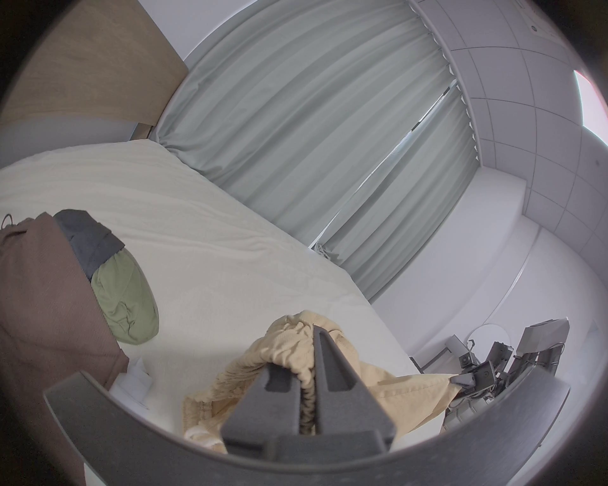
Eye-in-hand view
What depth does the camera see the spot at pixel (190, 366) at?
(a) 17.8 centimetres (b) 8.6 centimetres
(a) 17.8 centimetres

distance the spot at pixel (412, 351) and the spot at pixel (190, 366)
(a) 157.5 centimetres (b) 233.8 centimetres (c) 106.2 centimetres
(b) 233.8 centimetres

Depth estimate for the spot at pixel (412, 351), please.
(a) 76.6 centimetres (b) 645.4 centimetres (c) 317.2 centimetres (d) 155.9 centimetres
(d) 155.9 centimetres

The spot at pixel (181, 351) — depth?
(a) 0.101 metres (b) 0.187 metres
(b) 0.187 metres

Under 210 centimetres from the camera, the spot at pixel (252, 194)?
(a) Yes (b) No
(a) Yes

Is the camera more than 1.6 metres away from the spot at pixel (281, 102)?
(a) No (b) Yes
(a) No

